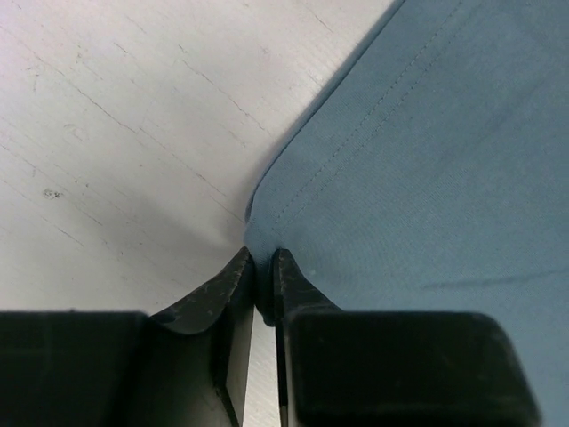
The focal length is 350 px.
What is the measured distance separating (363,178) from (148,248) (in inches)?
3.77

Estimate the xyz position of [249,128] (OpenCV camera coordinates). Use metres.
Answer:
(-0.011, -0.035, 0.137)

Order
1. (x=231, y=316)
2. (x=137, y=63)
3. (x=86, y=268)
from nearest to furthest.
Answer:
(x=231, y=316) < (x=137, y=63) < (x=86, y=268)

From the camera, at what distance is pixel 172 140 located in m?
0.14

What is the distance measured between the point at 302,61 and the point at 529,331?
6.24 inches

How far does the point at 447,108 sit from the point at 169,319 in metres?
0.12

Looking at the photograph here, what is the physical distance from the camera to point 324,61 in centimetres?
13.0

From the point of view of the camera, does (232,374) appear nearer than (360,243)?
Yes

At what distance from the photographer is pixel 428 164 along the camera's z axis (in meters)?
0.14

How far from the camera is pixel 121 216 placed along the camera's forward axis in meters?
0.15

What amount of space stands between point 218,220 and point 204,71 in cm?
5.9

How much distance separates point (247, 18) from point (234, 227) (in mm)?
80

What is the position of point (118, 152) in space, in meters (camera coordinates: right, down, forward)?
(-0.064, -0.026, 0.140)

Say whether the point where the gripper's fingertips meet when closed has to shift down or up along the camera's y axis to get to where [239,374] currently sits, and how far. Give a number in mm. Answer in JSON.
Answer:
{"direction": "down", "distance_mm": 30}

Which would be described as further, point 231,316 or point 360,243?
point 360,243

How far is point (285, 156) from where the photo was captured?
140 mm

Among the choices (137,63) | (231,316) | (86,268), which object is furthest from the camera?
(86,268)

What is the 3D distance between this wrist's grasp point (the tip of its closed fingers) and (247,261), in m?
0.02

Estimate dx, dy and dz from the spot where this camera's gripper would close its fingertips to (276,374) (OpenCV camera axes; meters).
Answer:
(0.004, 0.059, 0.018)

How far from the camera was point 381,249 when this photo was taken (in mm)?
150

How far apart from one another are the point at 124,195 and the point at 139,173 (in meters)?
0.01

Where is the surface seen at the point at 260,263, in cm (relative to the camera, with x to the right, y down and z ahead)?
(-0.8, 2.0, 14.8)

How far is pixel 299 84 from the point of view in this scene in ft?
0.43

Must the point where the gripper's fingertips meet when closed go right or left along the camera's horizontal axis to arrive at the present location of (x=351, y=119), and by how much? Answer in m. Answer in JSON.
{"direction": "right", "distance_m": 0.034}

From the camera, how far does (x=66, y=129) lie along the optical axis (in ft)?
0.45

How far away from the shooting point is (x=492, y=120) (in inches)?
5.33

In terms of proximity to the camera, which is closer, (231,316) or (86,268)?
(231,316)
